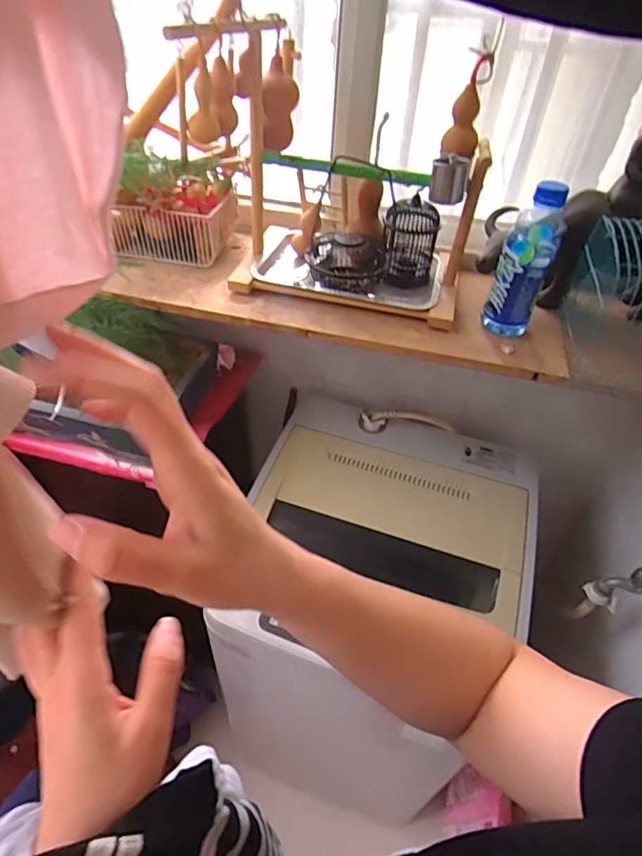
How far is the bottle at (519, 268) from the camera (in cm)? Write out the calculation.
Opposite edges: (557, 181), (495, 335)
Real size ≈ 23.1 cm
Apparent size = sqrt((557 - 495)^2 + (335 - 181)^2) = 166 px
Focal length ≈ 500 px
Distance from the camera = focal length * real size / apparent size = 500 * 23.1 / 166 = 69.6 cm
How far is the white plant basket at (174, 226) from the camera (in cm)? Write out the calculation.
Opposite edges: (113, 240), (236, 224)
Real size ≈ 21.5 cm
Apparent size = sqrt((236 - 113)^2 + (240 - 224)^2) = 124 px
Distance from the camera = focal length * real size / apparent size = 500 * 21.5 / 124 = 86.7 cm
